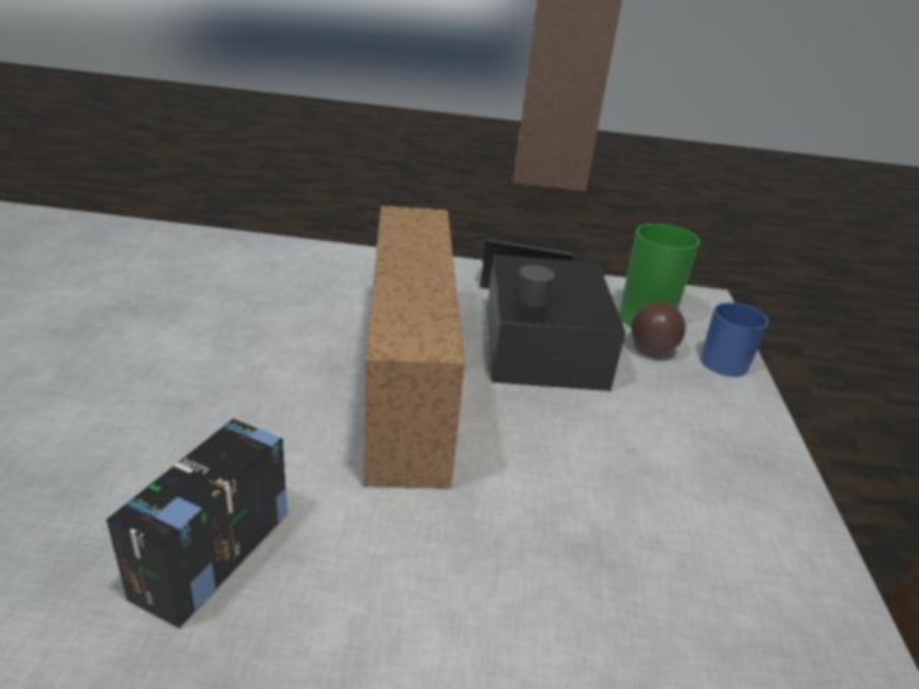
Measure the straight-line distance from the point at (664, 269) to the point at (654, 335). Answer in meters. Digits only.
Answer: 0.059
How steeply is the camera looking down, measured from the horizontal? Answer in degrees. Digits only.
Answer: 32
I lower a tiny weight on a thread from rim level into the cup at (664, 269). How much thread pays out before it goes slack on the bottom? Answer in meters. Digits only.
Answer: 0.075
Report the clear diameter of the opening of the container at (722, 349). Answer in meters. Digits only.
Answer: 0.038
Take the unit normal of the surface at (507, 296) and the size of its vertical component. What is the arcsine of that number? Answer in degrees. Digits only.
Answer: 89
